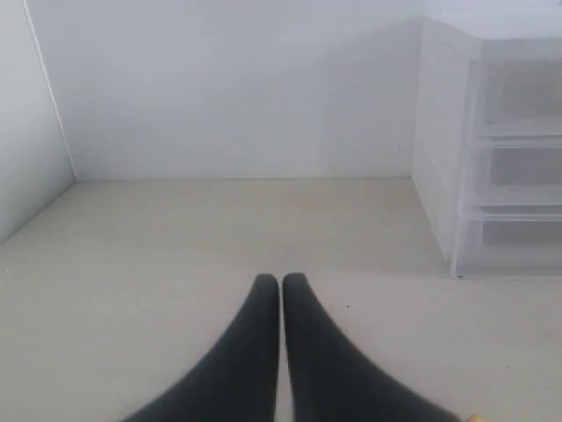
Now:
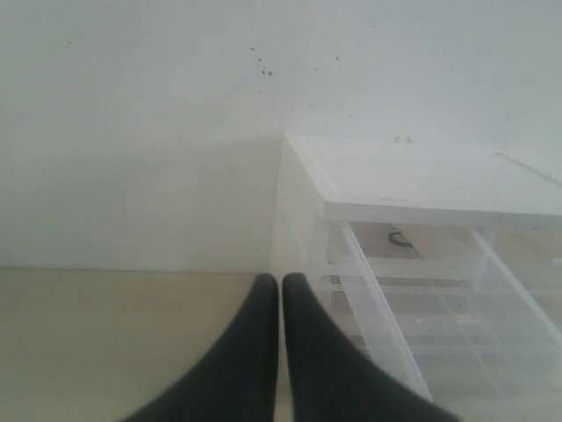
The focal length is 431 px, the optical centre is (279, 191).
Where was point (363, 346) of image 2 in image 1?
[534, 216]
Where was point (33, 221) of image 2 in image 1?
[193, 133]
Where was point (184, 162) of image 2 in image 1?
[321, 59]
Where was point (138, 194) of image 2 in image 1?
[279, 99]
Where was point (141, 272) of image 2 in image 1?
[287, 178]
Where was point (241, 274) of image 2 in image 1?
[383, 176]
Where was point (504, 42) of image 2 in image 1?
out of view
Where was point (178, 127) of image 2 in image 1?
[313, 22]
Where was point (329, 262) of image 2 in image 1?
[490, 119]
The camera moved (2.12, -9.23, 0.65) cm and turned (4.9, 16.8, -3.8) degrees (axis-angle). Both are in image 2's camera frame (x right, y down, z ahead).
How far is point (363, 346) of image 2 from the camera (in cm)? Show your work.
Same point in image 1: (534, 216)
Lens distortion: small
Without the rotation = (534, 216) rotated by (-4.9, -16.8, 3.8) degrees = (383, 260)
Parallax in y = 260 - 346 = -86 px
Pixels from centre = 260 - 191 = 69 px
Depth = (focal length · move down - pixels from centre · move ahead) / parallax = (431 · (-9.23) - 69 · 0.65) / (-86) = (-3978.13 - 44.85) / (-86) = -4022.98 / (-86) = 46.8 cm
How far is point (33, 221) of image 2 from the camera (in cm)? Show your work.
Same point in image 1: (193, 133)
Lens distortion: small
Without the rotation = (193, 133) rotated by (-4.9, -16.8, 3.8) degrees = (54, 156)
Parallax in y = 156 - 221 = -65 px
Pixels from centre = 156 - 191 = -35 px
Depth = (focal length · move down - pixels from centre · move ahead) / parallax = (431 · (-9.23) - (-35) · 0.65) / (-65) = (-3978.13 - (-22.75)) / (-65) = -3955.38 / (-65) = 60.9 cm
